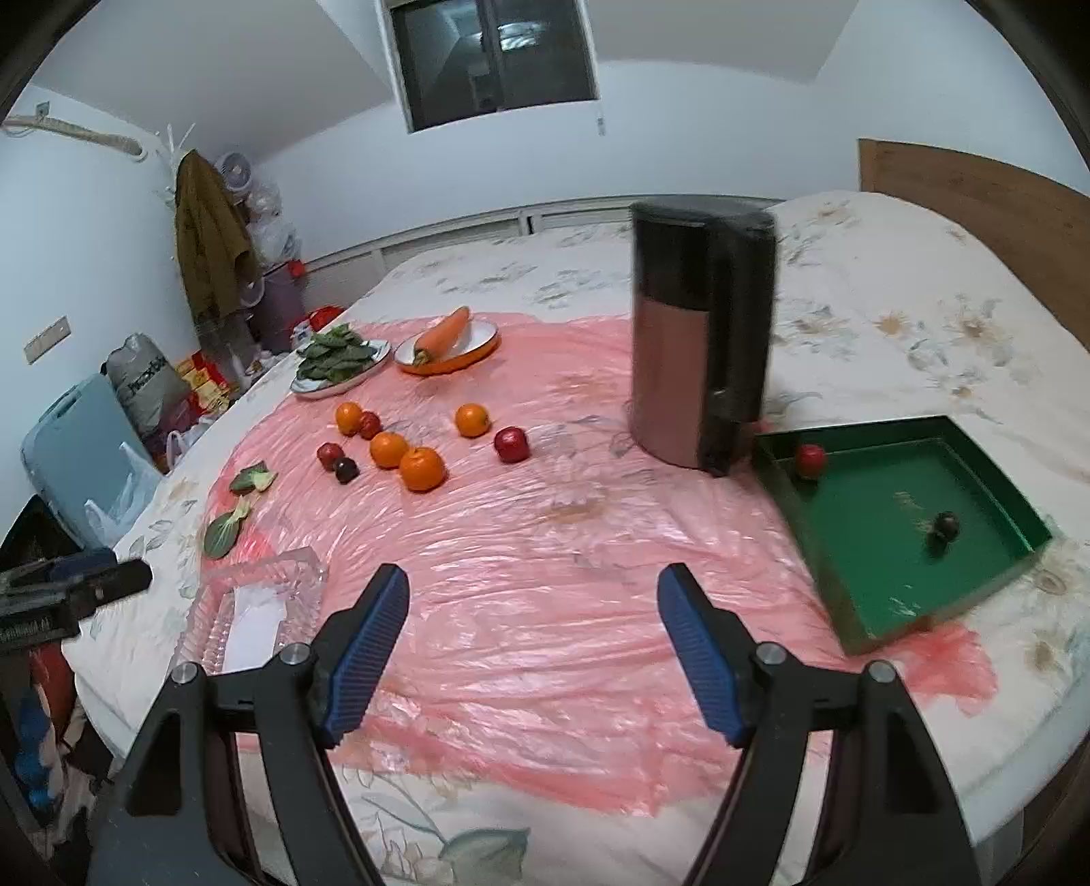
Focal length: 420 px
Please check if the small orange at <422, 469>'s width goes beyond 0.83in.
Yes.
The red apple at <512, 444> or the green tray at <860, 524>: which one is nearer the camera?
green tray
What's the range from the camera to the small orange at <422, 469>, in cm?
38.3
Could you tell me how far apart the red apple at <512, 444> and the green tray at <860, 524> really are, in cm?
32.7
